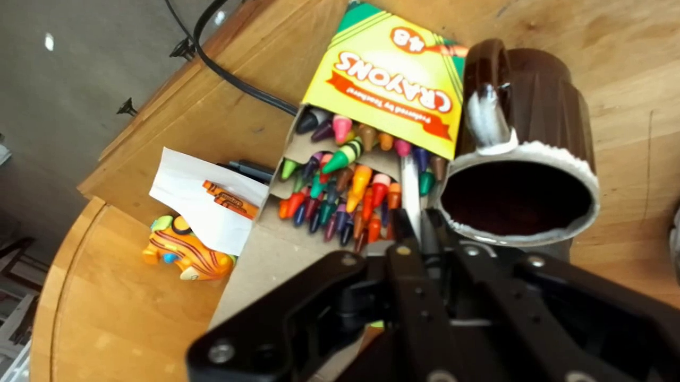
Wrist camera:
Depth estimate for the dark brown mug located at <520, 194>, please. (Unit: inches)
8.6 in.
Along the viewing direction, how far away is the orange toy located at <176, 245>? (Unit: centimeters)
52.1 cm.
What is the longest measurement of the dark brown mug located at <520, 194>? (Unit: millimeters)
104 mm.
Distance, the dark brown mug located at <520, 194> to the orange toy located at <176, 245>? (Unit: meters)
0.448 m.
